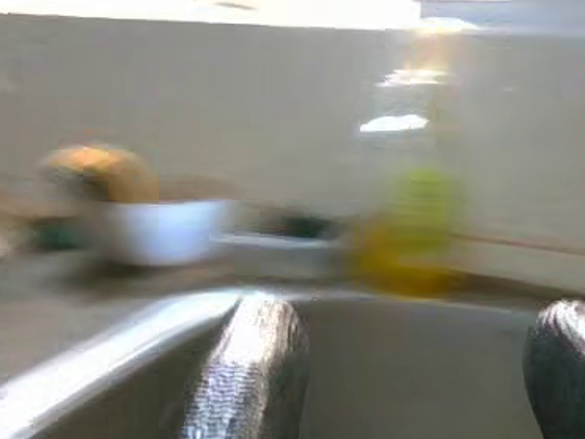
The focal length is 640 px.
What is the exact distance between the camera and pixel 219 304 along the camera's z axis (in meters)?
0.450

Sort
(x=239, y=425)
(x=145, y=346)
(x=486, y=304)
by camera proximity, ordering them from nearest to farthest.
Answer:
(x=239, y=425)
(x=145, y=346)
(x=486, y=304)

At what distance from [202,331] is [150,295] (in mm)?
74

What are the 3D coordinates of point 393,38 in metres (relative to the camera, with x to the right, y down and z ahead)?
(0.078, -0.137, 0.489)

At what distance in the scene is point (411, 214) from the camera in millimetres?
441

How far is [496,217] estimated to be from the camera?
483 millimetres

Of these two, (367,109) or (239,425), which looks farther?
(367,109)

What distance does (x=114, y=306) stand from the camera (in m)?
0.454

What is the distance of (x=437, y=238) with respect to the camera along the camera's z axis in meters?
0.453

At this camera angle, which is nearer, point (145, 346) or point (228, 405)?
point (228, 405)

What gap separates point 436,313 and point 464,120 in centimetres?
14.8

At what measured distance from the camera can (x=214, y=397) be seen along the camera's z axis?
6.8cm

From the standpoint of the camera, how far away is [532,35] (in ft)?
1.486

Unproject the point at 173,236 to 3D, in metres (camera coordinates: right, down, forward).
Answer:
(-0.087, 0.014, 0.483)

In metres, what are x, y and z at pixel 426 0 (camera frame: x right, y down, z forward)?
(0.118, -0.190, 0.560)

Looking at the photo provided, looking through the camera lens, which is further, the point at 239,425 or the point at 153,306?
the point at 153,306

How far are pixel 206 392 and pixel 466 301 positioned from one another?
1.355ft

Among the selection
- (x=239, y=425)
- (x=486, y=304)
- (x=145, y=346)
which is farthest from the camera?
(x=486, y=304)

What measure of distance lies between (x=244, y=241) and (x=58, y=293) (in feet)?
0.460

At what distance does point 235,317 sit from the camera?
8.9 cm

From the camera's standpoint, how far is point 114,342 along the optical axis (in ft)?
1.275

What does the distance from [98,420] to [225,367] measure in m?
0.292

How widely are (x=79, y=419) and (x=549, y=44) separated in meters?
0.389
